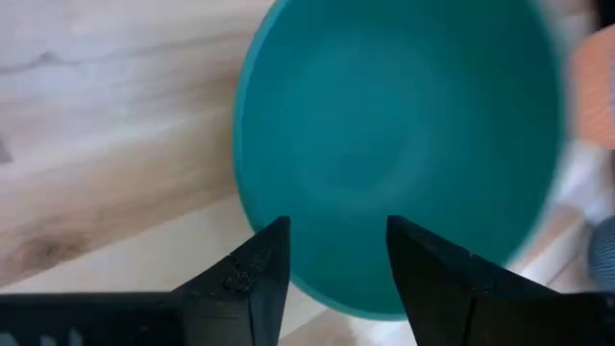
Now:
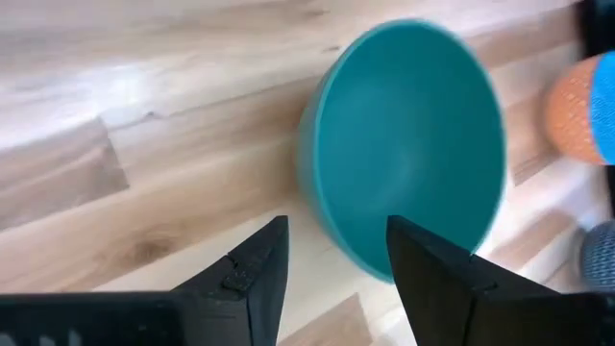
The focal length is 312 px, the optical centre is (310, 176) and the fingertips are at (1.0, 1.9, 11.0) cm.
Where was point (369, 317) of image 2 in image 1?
[356, 329]
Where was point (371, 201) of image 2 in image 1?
[361, 197]
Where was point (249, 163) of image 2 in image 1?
[178, 138]
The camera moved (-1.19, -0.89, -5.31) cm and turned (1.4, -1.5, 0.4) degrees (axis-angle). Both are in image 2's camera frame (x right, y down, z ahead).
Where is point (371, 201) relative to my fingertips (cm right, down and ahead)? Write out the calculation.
Same point in image 1: (361, 197)
Lens distortion: small
Without the rotation = (361, 197) rotated by (-1.4, 1.5, -0.4) degrees = (370, 204)
Shift in y = 204 − 201 = 3 px, too small to triangulate
Depth ≈ 25.1 cm
Right of the camera = (x − centre x) × depth ÷ focal length = (371 − 310) × 25.1 ÷ 312 = 4.9 cm
Down from the camera = (y − centre y) × depth ÷ focal length = (201 − 176) × 25.1 ÷ 312 = 2.0 cm
Offset = (right, down, depth) − fingertips = (4.9, 2.0, 25.1) − (1.0, 1.9, 11.0) = (3.9, 0.1, 14.1) cm
Between the fingers? no
